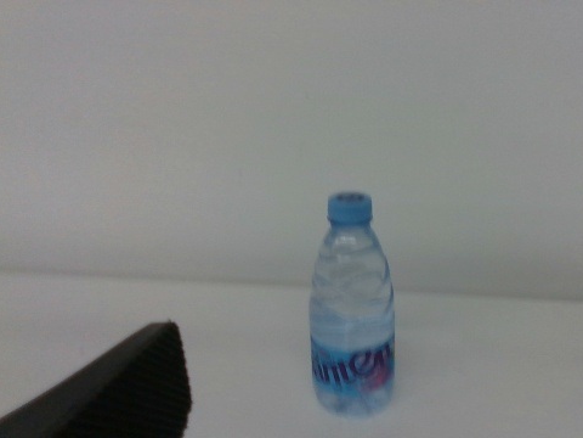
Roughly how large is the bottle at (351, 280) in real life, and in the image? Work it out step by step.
Actual size ~ 16.6 cm
Endpoints: (351, 192), (351, 415)
Size in pixels = 415 - 192 = 223 px
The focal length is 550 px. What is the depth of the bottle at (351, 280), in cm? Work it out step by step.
Depth = focal length * actual size / size in pixels = 550 * 16.6 / 223 = 40.9 cm
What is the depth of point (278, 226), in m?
0.639
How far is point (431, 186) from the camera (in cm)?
61.0
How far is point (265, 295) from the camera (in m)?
0.599
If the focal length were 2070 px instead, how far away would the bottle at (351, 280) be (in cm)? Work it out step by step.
Depth = focal length * actual size / size in pixels = 2070 * 16.6 / 223 = 154.1 cm
